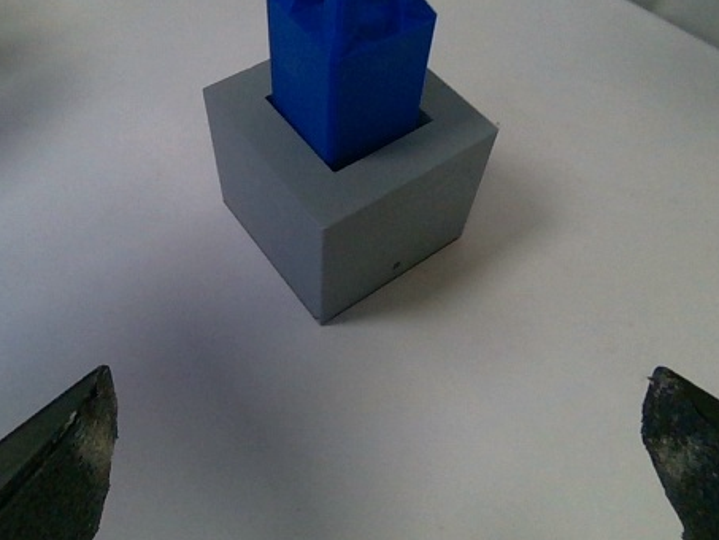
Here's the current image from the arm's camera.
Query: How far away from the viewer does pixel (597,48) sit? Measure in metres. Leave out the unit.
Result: 0.436
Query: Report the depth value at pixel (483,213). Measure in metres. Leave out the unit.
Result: 0.349
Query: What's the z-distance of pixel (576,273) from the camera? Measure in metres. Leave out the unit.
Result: 0.331
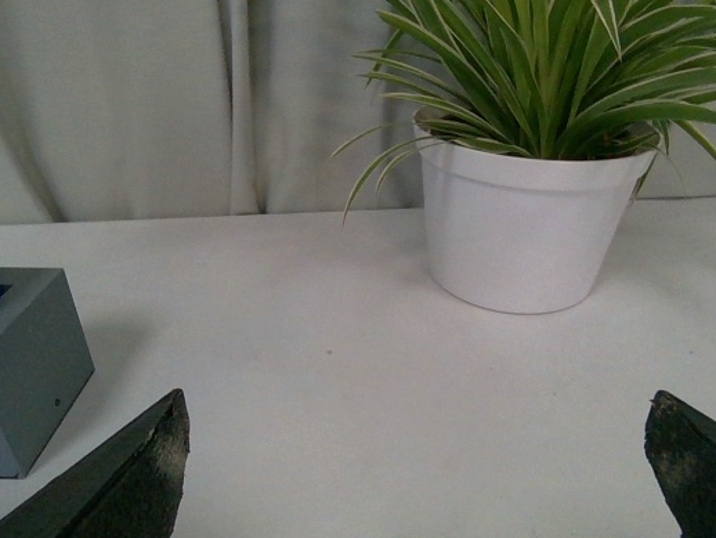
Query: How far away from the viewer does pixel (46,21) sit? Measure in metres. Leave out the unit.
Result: 0.490
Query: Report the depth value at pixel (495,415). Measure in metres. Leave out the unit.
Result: 0.342
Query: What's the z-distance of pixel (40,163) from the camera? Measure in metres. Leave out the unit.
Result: 0.569
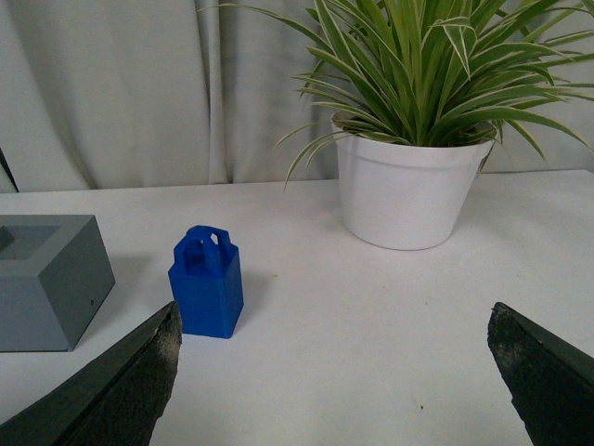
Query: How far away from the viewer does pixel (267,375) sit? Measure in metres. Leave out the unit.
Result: 0.290
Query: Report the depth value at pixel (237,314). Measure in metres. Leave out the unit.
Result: 0.337
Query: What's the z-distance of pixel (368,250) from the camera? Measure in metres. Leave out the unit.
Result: 0.444
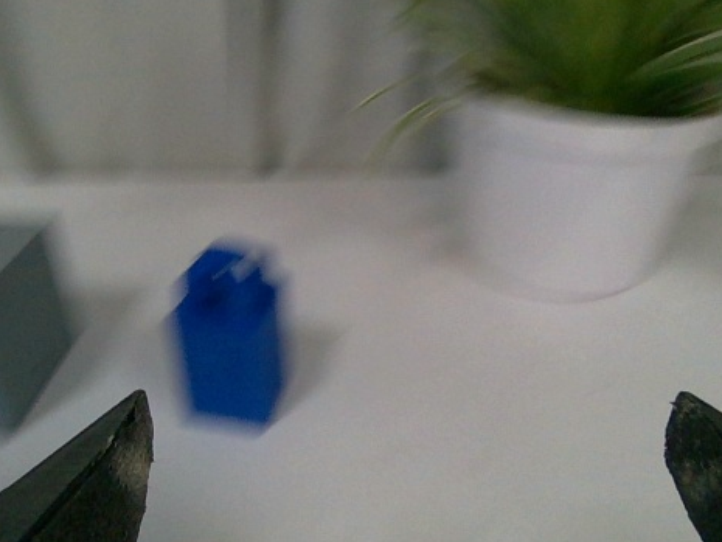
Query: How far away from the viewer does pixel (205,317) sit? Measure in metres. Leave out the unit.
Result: 0.284
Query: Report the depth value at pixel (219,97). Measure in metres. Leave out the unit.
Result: 0.568
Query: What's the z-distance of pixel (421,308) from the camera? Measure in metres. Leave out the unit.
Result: 0.394
